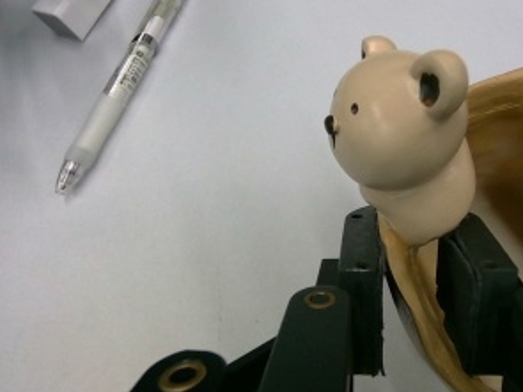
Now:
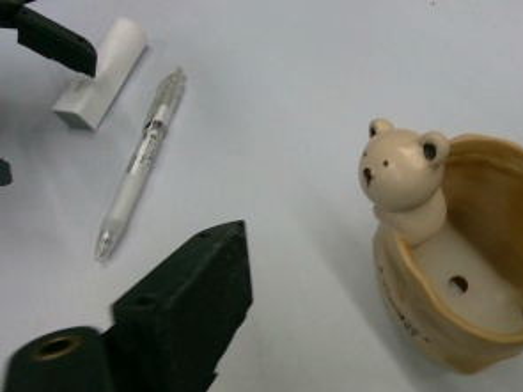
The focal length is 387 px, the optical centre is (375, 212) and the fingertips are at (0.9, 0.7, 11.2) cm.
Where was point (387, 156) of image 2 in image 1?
[358, 97]
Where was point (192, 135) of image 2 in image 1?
[187, 56]
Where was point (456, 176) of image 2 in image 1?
[509, 136]
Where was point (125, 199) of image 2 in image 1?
[98, 125]
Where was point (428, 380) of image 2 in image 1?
out of view
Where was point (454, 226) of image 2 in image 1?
[500, 214]
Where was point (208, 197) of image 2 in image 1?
[192, 133]
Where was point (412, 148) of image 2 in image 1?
[402, 82]
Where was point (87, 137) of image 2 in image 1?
[73, 48]
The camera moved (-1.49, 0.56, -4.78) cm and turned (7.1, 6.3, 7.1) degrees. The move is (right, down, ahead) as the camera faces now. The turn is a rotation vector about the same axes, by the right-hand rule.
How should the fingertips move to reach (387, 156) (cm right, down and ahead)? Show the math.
In image 1: (358, 97)
Lens distortion: small
Without the rotation = (358, 97) rotated by (-7.1, -6.3, -7.1) degrees = (305, 152)
Parallax in x = 305 - 387 = -82 px
Pixels from centre = 305 - 375 = -70 px
Depth = (focal length · move right - pixels from centre · move ahead) / parallax = (387 · (-1.49) - (-70) · (-4.78)) / (-82) = (-576.63 - 334.6) / (-82) = -911.23 / (-82) = 11.1 cm
Right of the camera = (x - centre x) · depth / focal length = (387 - 375) · 11.1 / 387 = 0.3 cm
Down from the camera = (y - centre y) · depth / focal length = (156 - 212) · 11.1 / 387 = -1.6 cm
From the fingertips = (right, down, depth) - fingertips = (0.3, -1.6, 11.1) - (0.9, 0.7, 11.2) = (-0.6, -2.3, -0.1) cm
Is that point where the fingertips would close? no
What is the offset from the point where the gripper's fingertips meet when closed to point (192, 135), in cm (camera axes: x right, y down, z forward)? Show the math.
In image 1: (187, 56)
Lens distortion: small
Without the rotation = (187, 56) rotated by (-7.1, -6.3, -7.1) degrees = (124, 129)
Parallax in x = 124 - 192 = -68 px
Pixels from centre = 124 - 375 = -251 px
Depth = (focal length · move right - pixels from centre · move ahead) / parallax = (387 · (-1.49) - (-251) · (-4.78)) / (-68) = (-576.63 - 1199.78) / (-68) = -1776.41 / (-68) = 26.1 cm
Right of the camera = (x - centre x) · depth / focal length = (192 - 375) · 26.1 / 387 = -12.3 cm
Down from the camera = (y - centre y) · depth / focal length = (135 - 212) · 26.1 / 387 = -5.2 cm
From the fingertips = (right, down, depth) - fingertips = (-12.3, -5.2, 26.1) - (0.9, 0.7, 11.2) = (-13.2, -5.9, 14.9) cm
Is that point where the fingertips would close? no
